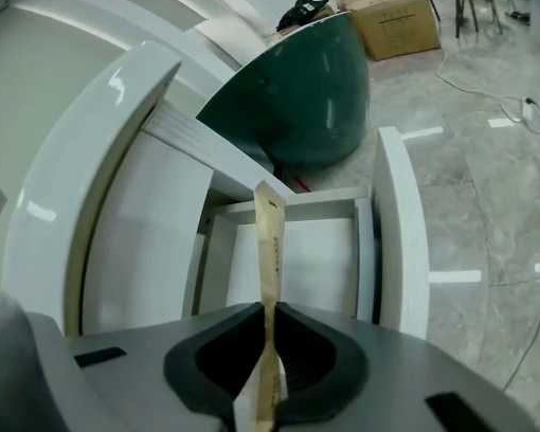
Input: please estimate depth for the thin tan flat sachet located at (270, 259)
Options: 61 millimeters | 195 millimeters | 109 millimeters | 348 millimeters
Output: 109 millimeters
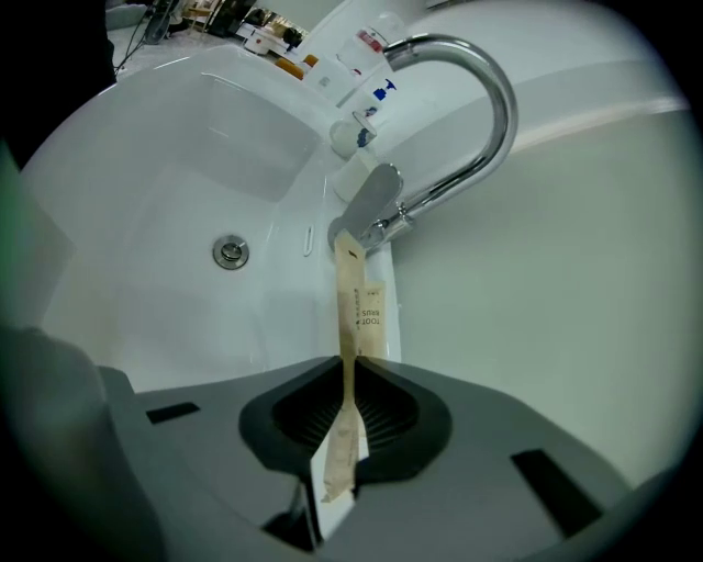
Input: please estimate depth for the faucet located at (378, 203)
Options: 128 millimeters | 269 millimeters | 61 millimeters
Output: 128 millimeters
